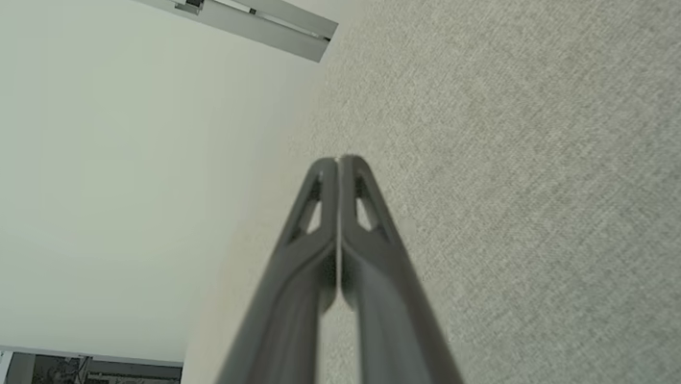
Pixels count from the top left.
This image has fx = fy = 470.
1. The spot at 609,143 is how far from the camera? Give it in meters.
Depth: 0.157 meters.
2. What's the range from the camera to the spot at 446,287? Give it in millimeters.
Roughly 210 millimeters from the viewpoint.
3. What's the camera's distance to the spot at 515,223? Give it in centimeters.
I'd say 18.5 centimeters.
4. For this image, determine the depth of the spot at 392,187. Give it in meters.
It's 0.261 meters away.
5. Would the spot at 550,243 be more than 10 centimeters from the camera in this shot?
Yes
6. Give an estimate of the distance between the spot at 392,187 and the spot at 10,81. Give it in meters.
It's about 0.737 meters.
